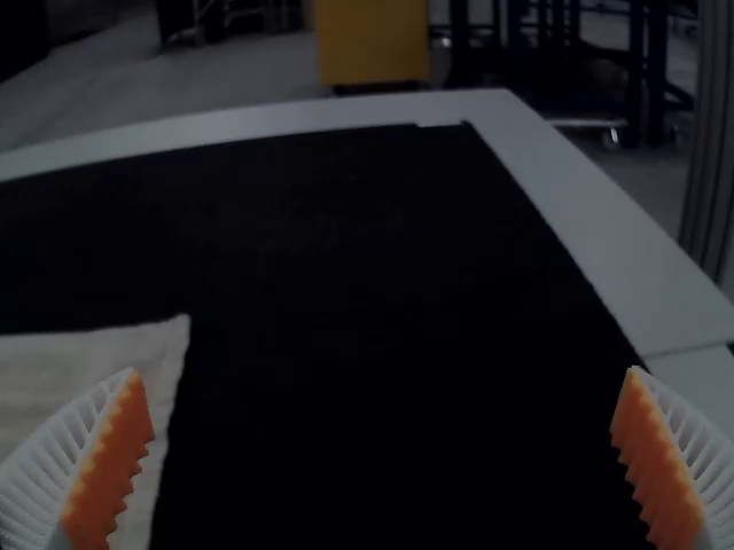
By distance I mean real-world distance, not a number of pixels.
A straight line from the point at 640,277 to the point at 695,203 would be 581mm long.
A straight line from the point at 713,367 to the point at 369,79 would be 3056mm long.
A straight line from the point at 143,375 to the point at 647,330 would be 374mm long.
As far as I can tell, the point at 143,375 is 419mm from the camera.
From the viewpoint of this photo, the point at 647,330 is 443mm away.
